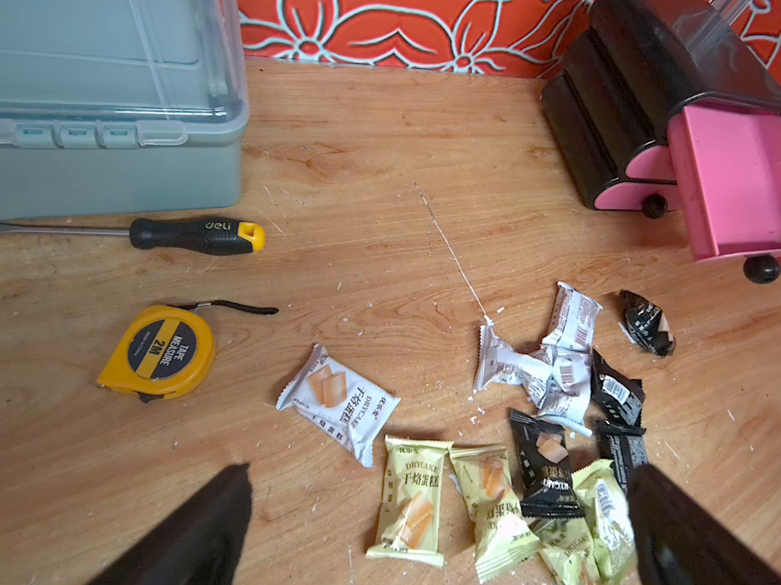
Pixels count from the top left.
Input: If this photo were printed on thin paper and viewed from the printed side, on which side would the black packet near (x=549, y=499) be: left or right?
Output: right
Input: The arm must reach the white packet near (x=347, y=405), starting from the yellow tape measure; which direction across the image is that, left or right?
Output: right
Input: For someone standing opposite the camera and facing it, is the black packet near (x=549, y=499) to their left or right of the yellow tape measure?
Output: left
